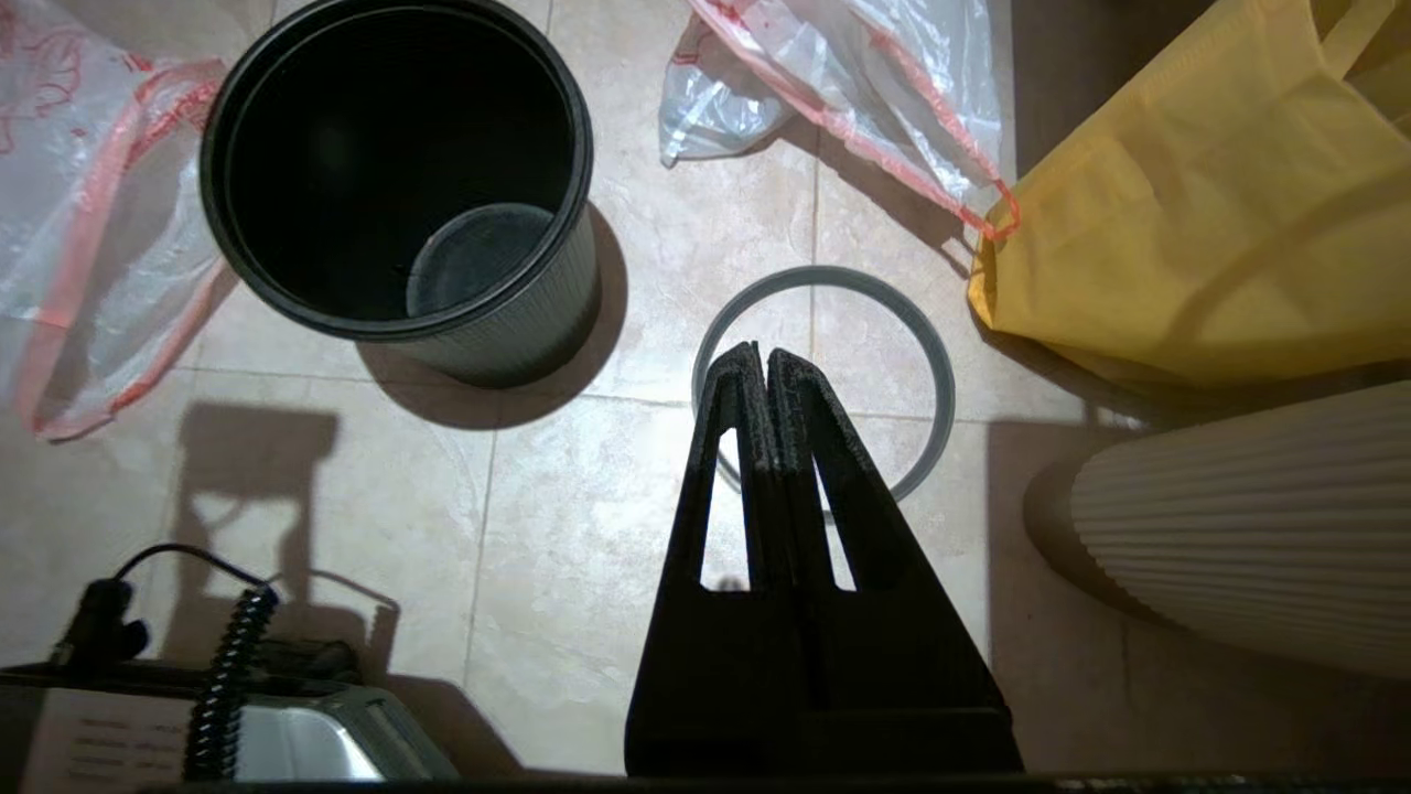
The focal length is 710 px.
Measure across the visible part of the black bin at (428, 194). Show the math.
Actual size ~ 24.5 cm
Opposite edges: (201, 194), (588, 194)
Size in pixels = 588 - 201 = 387 px
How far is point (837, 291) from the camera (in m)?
0.725
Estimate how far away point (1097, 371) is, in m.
0.675
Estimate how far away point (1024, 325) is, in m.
0.647
